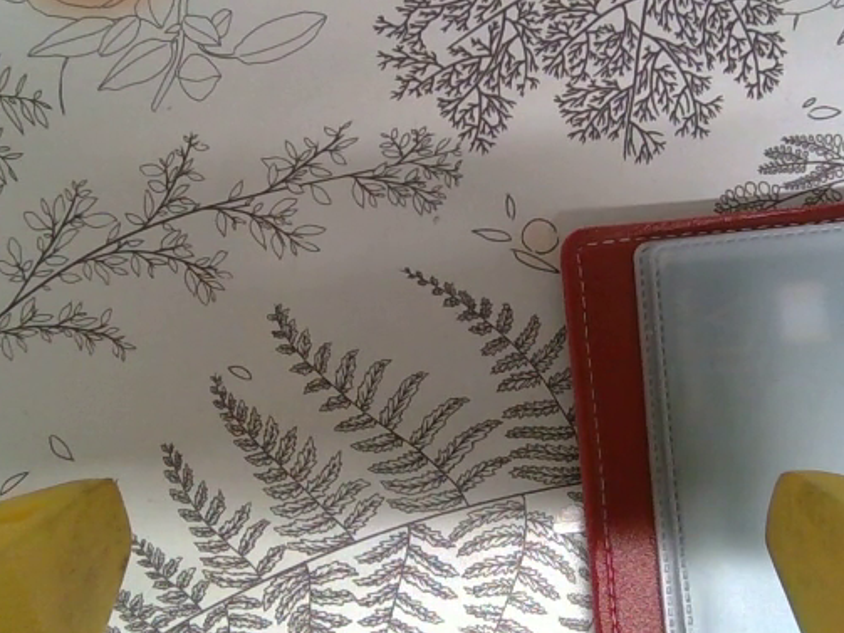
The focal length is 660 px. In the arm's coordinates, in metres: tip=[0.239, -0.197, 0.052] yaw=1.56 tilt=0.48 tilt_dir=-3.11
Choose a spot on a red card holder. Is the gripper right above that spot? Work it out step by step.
Red card holder: pixel (596, 256)
Spot straight below the gripper: (453, 440)
Error right in the image ≈ 0.030 m
Error up in the image ≈ 0.037 m
Image right, in the arm's axes = (cos(yaw), sin(yaw)) = (cos(1.56), sin(1.56)) = (0.011, 1.000)
Image up, in the arm's axes = (-sin(yaw), cos(yaw)) = (-1.000, 0.011)
Move = error right × image right + error up × image up = 0.030 × (0.011, 1.000) + 0.037 × (-1.000, 0.011) = (-0.037, 0.030) m
New position = tip + move = (0.239, -0.197) + (-0.037, 0.030) = (0.202, -0.167) m
Length of the move = √((-0.037)² + 0.030²) = 0.048 m
Lined up (within 0.02 m)? 0.048 ≥ 0.02, so no
